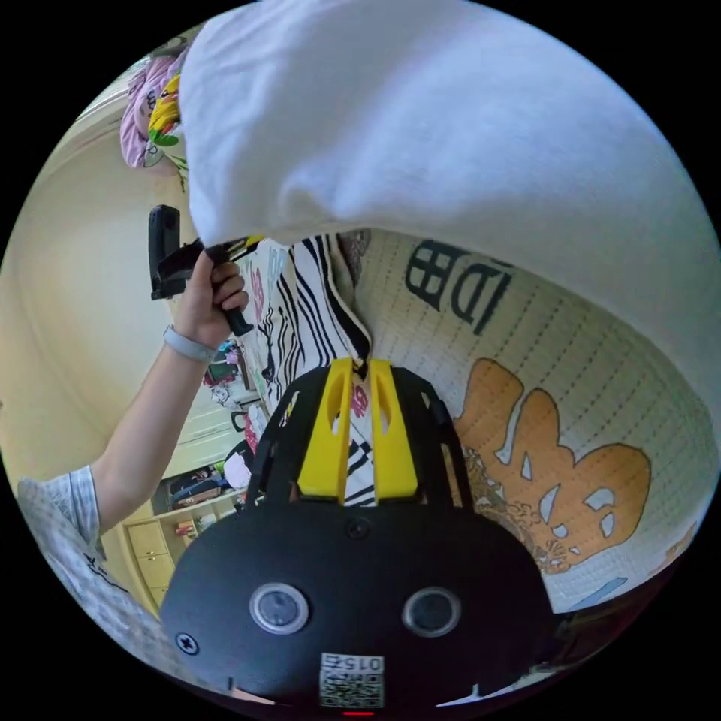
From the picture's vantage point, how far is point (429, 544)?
0.130 feet

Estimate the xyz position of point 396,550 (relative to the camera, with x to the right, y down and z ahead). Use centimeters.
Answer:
(0.8, 4.4, 3.9)

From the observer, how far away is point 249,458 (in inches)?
83.44

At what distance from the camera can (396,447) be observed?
0.235 feet

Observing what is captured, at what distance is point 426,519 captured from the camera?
4.6 cm

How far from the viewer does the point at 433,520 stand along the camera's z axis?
0.045 m

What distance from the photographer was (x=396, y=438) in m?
0.074

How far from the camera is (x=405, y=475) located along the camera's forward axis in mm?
63

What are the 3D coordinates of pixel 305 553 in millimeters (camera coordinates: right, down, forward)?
(-14, 44, 38)

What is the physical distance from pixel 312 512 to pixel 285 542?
0.011 m

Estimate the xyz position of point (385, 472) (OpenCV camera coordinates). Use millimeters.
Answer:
(8, 34, 64)

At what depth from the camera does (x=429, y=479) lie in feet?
0.200

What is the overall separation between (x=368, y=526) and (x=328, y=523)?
1.0 centimetres

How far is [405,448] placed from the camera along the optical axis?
7.1cm
